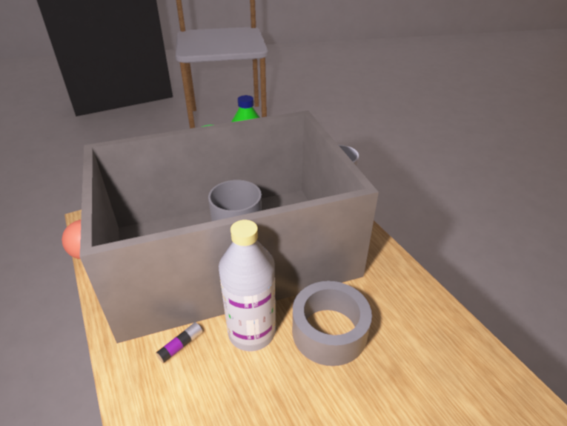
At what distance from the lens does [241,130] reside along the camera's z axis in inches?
28.83

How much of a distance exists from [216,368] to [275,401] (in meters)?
0.089

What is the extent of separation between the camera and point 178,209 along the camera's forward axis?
0.789 meters

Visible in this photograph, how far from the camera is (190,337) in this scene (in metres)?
0.580

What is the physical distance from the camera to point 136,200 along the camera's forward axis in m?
0.748

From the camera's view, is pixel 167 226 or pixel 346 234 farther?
pixel 167 226

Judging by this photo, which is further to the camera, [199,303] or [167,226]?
[167,226]

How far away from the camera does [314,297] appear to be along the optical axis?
1.984 feet

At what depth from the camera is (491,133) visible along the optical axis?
7.729 ft

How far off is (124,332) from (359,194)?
36.9cm

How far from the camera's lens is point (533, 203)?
1.869m

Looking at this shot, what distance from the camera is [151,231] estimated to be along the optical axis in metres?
0.763

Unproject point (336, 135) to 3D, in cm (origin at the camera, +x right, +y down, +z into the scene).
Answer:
(29.2, -42.6, 233.4)

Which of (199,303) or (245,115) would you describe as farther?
(245,115)

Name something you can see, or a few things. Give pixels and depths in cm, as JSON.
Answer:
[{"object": "bottle", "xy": [248, 289], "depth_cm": 49.8}, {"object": "battery", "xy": [178, 342], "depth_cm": 57.0}]

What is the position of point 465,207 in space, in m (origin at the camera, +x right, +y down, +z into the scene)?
(0.792, -0.024, 1.848)

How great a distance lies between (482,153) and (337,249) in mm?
1863

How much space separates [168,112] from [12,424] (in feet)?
6.015
